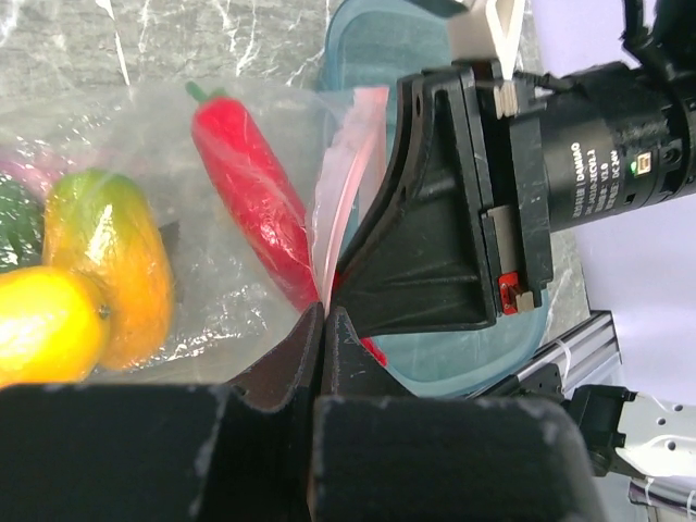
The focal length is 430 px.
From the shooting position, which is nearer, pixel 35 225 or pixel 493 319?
pixel 493 319

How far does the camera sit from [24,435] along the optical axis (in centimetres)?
3.1

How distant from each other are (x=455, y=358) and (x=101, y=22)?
0.460m

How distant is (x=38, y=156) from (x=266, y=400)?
0.999 ft

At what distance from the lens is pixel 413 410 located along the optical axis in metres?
0.033

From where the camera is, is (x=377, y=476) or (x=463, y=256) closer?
(x=377, y=476)

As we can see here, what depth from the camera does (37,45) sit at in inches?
11.37

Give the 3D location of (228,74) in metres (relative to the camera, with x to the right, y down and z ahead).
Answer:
(-0.101, -0.163, 0.365)

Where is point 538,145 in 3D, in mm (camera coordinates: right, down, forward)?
(64, -40, 141)

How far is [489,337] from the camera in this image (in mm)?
530

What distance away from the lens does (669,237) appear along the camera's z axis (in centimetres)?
61.5

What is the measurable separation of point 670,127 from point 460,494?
17.9 centimetres

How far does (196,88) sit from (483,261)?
286 mm

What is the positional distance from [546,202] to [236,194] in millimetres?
128

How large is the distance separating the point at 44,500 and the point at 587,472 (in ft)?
0.125

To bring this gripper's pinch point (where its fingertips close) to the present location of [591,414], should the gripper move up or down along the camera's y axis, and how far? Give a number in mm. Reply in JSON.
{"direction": "down", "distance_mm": 141}

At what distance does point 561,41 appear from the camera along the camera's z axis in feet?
2.188

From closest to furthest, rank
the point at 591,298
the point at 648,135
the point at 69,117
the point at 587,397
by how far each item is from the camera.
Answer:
the point at 648,135 → the point at 69,117 → the point at 587,397 → the point at 591,298

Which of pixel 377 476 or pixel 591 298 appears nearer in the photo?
pixel 377 476

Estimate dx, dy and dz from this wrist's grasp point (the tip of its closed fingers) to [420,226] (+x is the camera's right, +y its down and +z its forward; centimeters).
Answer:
(3.5, -3.2, 2.0)

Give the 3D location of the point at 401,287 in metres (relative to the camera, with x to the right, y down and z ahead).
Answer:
(0.024, 0.010, 0.182)

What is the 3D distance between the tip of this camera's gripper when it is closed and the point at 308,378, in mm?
66

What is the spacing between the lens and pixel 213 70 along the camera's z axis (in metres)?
0.357

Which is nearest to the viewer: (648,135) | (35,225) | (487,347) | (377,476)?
(377,476)

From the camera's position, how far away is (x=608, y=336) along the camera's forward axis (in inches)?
27.58

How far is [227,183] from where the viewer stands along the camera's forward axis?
0.194m

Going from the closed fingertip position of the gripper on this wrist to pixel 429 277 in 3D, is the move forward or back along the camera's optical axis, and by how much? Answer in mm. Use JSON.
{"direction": "forward", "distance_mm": 27}
